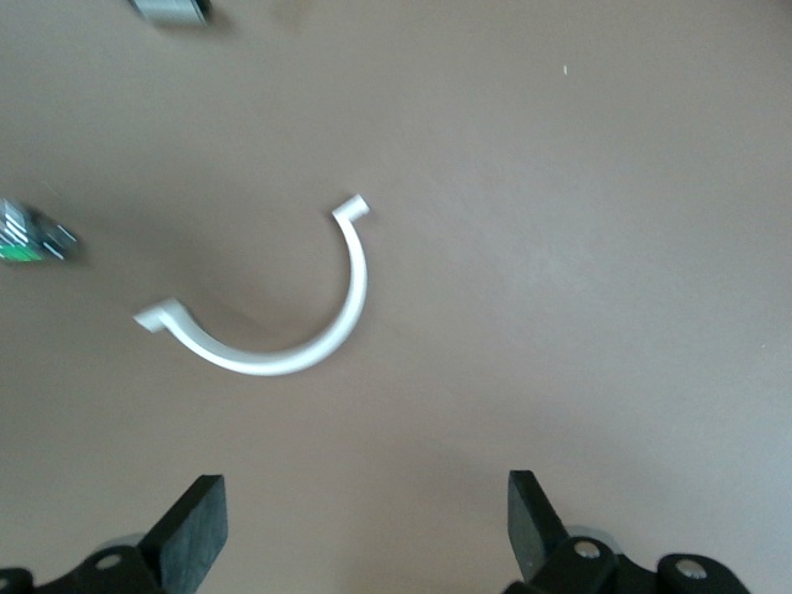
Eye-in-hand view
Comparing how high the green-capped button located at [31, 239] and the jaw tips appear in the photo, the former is higher.
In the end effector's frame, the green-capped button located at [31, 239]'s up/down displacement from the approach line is 9.2 centimeters up.
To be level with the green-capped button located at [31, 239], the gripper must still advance 18.8 centimeters.
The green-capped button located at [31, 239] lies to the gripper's left.
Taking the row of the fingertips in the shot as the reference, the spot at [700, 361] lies above it.
